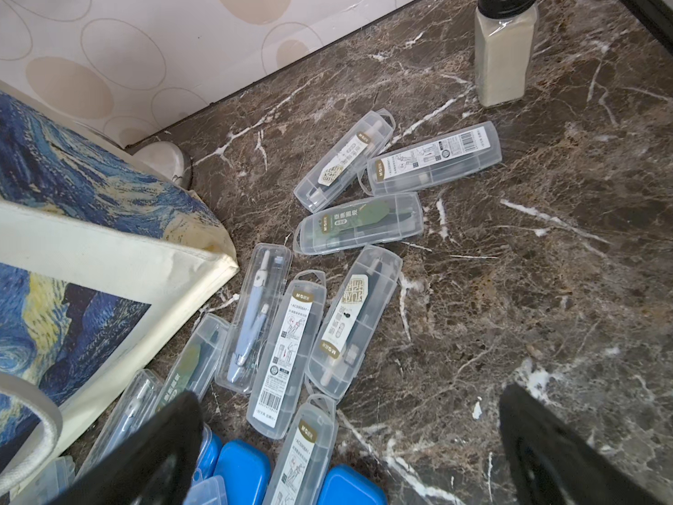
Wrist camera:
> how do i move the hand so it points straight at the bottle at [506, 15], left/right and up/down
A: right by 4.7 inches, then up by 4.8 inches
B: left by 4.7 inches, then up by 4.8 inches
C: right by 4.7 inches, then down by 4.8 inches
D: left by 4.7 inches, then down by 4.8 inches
A: right by 4.7 inches, then up by 4.8 inches
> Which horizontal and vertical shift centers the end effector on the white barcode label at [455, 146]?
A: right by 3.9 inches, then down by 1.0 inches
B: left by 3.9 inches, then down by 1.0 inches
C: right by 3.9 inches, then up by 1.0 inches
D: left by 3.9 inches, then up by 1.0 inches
C: right by 3.9 inches, then up by 1.0 inches
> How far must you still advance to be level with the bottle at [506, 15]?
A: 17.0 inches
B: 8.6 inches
B: 8.6 inches
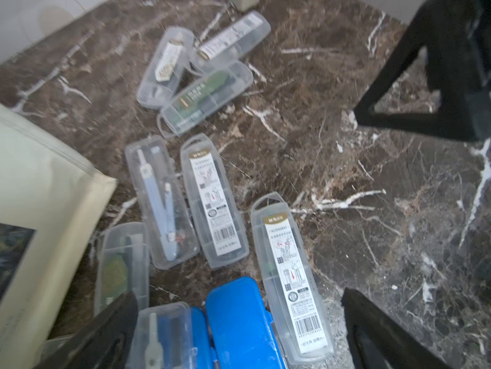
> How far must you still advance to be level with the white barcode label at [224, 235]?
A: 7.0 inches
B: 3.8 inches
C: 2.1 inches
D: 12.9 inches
B: 3.8 inches
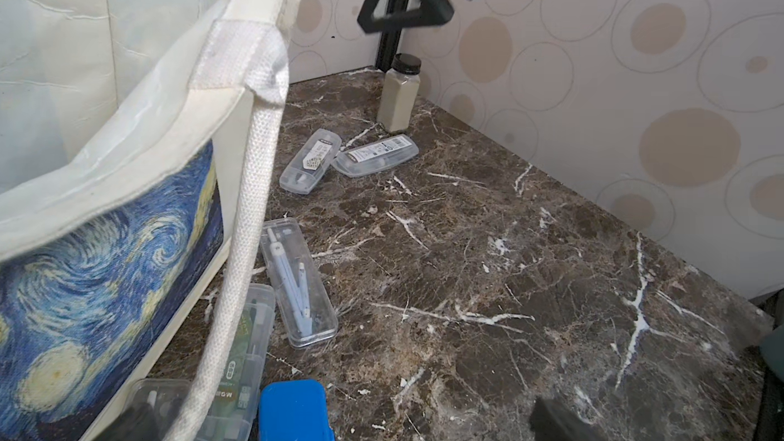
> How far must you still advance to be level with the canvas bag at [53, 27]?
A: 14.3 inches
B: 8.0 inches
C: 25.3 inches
B: 8.0 inches
